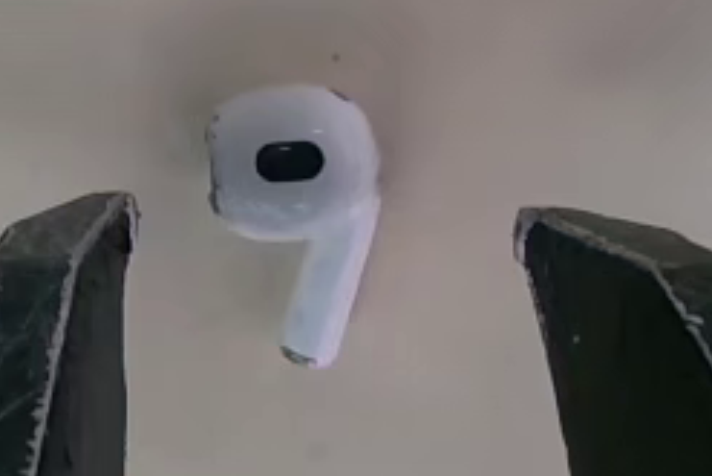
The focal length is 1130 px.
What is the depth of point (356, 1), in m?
0.107
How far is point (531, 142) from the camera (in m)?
0.111
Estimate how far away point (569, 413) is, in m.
0.101
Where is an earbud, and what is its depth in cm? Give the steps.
Pixel: (292, 145)
Endpoints: (290, 88), (305, 365)
Size in the image = √((305 - 290)² + (365 - 88)²) = 277 px
True size ≈ 2.8 cm
Distance = focal length × true size / size in the image = 1130 × 2.8 / 277 = 11.4 cm
